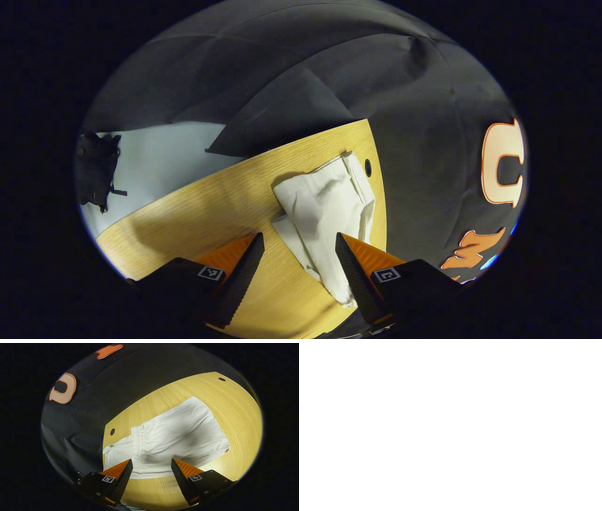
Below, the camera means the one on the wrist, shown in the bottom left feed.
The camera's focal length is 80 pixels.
Give me the range from the camera to the spot at column 185, row 385. Answer in centimeters.
~30.5 cm

What's the z-distance of the spot at column 130, row 401 from the camera in centimeters?
~43.5 cm

Estimate the distance between the camera and the spot at column 181, row 451. Answer in centimeters.
~16.7 cm

